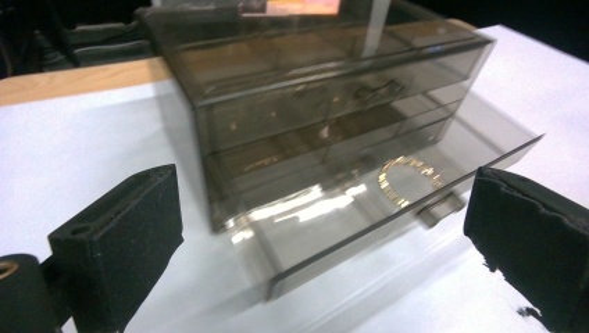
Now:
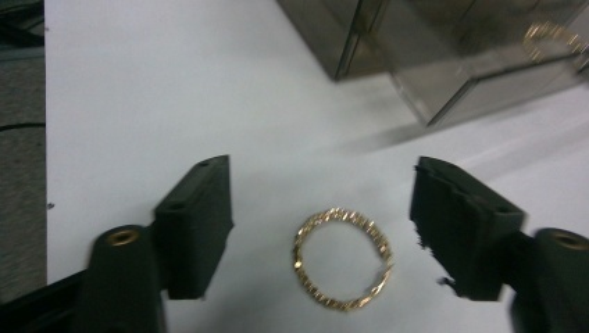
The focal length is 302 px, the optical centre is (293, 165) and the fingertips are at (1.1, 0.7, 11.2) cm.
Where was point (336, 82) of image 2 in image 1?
[216, 233]
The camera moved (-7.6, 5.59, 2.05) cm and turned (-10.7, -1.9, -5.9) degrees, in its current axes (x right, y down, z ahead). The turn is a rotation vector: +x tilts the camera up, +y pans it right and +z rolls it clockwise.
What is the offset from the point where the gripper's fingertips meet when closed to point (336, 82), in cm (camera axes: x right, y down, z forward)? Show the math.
Same point in image 1: (216, 233)
Lens distortion: small
Without the rotation = (216, 233) rotated by (10.7, 1.9, 5.9) degrees = (225, 168)
Parallax in x = 225 - 336 = -111 px
Pixels from centre = 225 - 293 = -68 px
Depth = (focal length * move right - pixels from centre * move ahead) / parallax = (302 * (-7.6) - (-68) * 2.05) / (-111) = (-2295.2 - (-139.4)) / (-111) = -2155.8 / (-111) = 19.4 cm
Right of the camera = (x - centre x) * depth / focal length = (336 - 293) * 19.4 / 302 = 2.8 cm
Down from the camera = (y - centre y) * depth / focal length = (82 - 165) * 19.4 / 302 = -5.3 cm
From the fingertips = (right, down, depth) - fingertips = (2.8, -5.3, 19.4) - (1.1, 0.7, 11.2) = (1.7, -6.0, 8.2) cm
Between the fingers? no
